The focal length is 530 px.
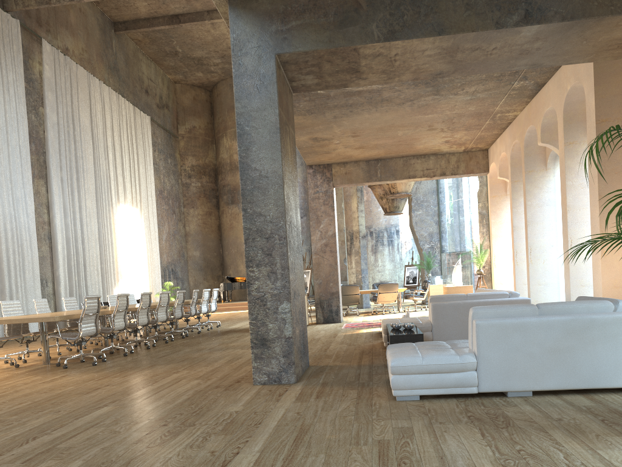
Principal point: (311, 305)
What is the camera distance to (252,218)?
5.35 meters

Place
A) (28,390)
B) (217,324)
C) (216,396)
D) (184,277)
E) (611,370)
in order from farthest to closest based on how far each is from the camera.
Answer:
(184,277) > (217,324) > (28,390) > (216,396) > (611,370)

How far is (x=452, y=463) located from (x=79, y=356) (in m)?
6.56

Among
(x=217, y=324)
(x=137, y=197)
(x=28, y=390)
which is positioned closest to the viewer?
(x=28, y=390)

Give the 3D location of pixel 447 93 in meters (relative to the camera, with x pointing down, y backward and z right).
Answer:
(-3.34, -8.41, 2.15)

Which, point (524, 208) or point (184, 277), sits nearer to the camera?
point (524, 208)

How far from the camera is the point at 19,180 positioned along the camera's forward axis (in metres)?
14.3

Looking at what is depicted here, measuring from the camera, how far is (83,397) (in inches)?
210

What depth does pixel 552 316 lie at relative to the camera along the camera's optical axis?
4.18m

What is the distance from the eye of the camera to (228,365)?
22.9 ft

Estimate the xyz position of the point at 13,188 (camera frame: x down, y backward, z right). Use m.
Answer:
(-3.08, -14.00, -7.81)

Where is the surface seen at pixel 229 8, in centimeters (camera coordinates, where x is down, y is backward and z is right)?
(-294, -528, -81)

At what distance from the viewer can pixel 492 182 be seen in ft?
41.0

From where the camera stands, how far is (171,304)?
11452mm

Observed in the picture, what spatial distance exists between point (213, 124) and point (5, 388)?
24.9 m

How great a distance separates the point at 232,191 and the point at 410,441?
2523 cm

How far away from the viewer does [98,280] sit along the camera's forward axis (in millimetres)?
18139

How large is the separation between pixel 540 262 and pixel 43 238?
43.7 ft

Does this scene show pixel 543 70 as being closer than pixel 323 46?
No

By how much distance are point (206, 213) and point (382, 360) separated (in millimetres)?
23053

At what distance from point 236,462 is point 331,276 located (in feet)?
33.2

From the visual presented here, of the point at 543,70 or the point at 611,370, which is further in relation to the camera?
the point at 543,70

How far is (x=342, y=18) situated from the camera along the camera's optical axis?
16.9 ft
